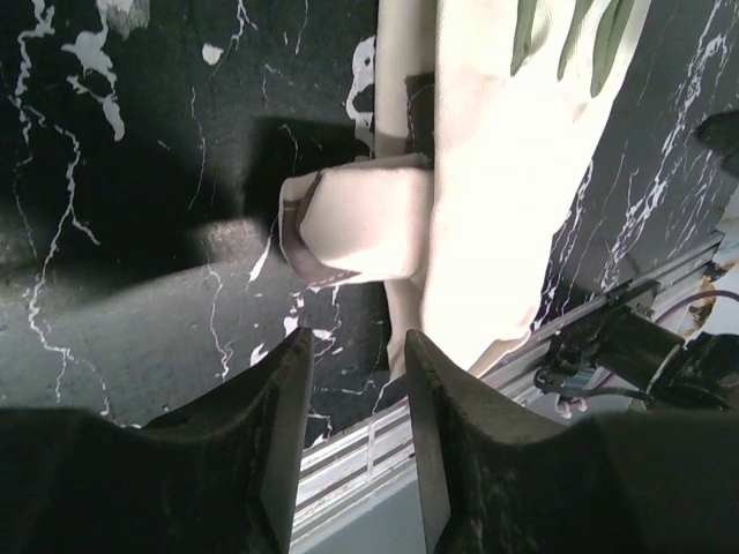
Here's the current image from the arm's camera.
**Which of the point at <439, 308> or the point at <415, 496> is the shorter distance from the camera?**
the point at <439, 308>

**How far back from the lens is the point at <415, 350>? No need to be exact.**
around 12 centimetres

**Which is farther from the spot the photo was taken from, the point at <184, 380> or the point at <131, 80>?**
the point at <184, 380>

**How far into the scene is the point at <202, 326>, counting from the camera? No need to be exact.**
around 17 centimetres

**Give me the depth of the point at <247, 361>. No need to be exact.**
around 19 centimetres

